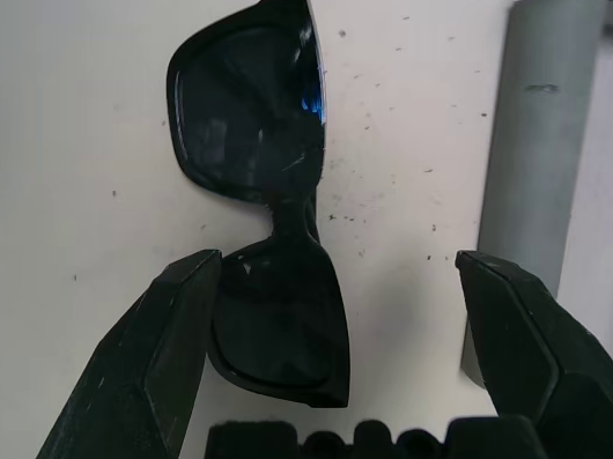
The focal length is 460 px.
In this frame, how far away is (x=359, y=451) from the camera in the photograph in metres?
0.06

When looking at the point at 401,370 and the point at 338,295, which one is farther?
the point at 401,370

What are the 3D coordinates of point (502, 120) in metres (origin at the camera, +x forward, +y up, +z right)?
(0.184, 0.043, 0.078)

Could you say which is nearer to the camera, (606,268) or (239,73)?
(239,73)

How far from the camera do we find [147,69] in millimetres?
149

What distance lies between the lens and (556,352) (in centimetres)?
8.3

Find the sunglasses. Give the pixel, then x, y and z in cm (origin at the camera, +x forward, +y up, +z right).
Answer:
[264, 182], at (15.5, 1.6, -1.5)

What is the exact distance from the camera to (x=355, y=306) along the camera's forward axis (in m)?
0.19

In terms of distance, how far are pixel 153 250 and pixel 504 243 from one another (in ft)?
0.44

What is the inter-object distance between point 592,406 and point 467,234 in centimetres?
12.1

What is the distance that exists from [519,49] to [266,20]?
0.328 feet

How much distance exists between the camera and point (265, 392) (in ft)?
0.58

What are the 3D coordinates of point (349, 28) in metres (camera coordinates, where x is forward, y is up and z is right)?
(0.164, 0.072, 0.015)

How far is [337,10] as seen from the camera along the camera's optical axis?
0.530ft

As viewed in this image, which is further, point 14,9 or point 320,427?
point 320,427

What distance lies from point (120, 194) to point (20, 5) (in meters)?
0.07

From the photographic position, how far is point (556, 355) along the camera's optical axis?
0.268ft

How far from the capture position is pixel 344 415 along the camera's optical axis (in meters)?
0.20
